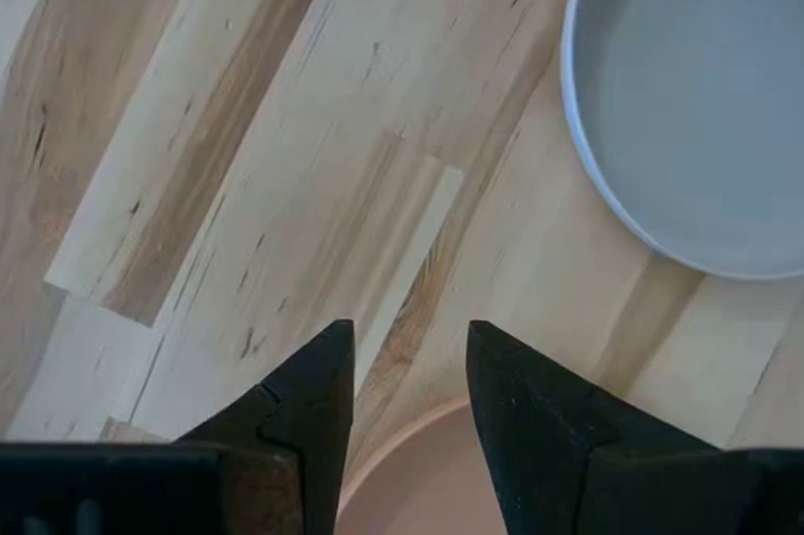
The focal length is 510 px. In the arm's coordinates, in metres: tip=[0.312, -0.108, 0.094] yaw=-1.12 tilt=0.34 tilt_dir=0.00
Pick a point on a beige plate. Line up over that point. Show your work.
Beige plate: at (419, 493)
Where the gripper would land: (358, 290)
Error right in the picture ≈ 0.027 m
Error up in the picture ≈ -0.091 m
Picture right, in the arm's axes = (cos(yaw), sin(yaw)) = (cos(-1.12), sin(-1.12)) = (0.436, -0.900)
Picture up, in the arm's axes = (-sin(yaw), cos(yaw)) = (0.900, 0.436)
Move = error right · picture right + error up · picture up = 0.027 · (0.436, -0.900) + (-0.091) · (0.900, 0.436) = (-0.070, -0.064) m
New position = tip + move = (0.312, -0.108) + (-0.070, -0.064) = (0.242, -0.172) m
Distance to move = √((-0.070)² + (-0.064)²) = 0.095 m
Lined up before moving (within 0.02 m)? 0.095 ≥ 0.02, so no
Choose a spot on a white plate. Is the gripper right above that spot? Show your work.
White plate: at (717, 54)
Where the gripper would land: (358, 290)
Error right in the picture ≈ 0.163 m
Error up in the picture ≈ 0.103 m
Picture right, in the arm's axes = (cos(yaw), sin(yaw)) = (cos(-1.12), sin(-1.12)) = (0.436, -0.900)
Picture up, in the arm's axes = (-sin(yaw), cos(yaw)) = (0.900, 0.436)
Move = error right · picture right + error up · picture up = 0.163 · (0.436, -0.900) + 0.103 · (0.900, 0.436) = (0.164, -0.102) m
New position = tip + move = (0.312, -0.108) + (0.164, -0.102) = (0.476, -0.210) m
Distance to move = √(0.164² + (-0.102)²) = 0.193 m
Lined up (within 0.02 m)? 0.193 ≥ 0.02, so no
